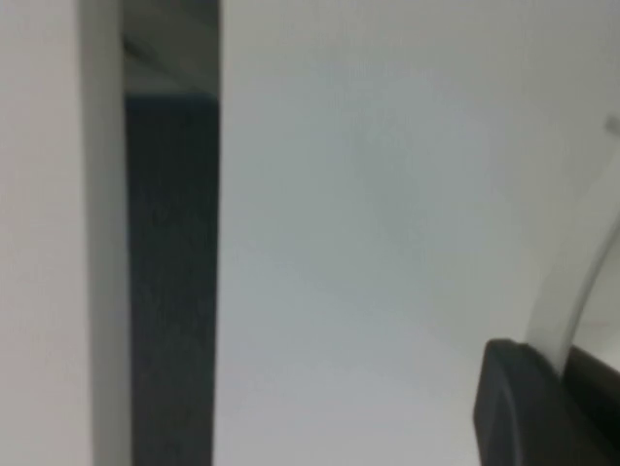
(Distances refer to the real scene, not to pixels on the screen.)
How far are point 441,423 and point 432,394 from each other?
0.036 feet

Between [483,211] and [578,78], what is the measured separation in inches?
2.07

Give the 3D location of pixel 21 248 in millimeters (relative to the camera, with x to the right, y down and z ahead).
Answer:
(-118, 6, 243)

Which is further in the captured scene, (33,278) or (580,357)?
(33,278)

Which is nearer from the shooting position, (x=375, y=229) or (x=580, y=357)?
(x=580, y=357)

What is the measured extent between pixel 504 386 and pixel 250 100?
0.157 metres

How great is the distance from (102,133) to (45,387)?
0.351 ft

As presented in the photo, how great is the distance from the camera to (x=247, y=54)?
0.222 m

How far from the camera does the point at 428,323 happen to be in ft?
0.701

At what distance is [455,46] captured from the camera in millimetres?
206

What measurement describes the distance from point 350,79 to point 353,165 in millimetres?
30

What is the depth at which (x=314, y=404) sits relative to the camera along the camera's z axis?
0.734 feet

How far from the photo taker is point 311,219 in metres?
0.220

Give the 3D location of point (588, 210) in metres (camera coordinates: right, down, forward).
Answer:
(0.092, -0.008, 0.198)

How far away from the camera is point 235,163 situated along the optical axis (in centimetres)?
22.5

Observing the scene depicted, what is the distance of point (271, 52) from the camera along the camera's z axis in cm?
21.9

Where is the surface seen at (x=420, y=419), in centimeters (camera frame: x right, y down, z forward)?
(4.1, 6.8, 21.6)

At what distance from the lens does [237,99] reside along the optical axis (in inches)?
8.80

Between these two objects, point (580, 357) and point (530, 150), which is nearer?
point (580, 357)

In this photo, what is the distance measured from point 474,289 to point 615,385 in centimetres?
11.8

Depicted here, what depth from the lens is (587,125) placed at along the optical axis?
0.653 feet
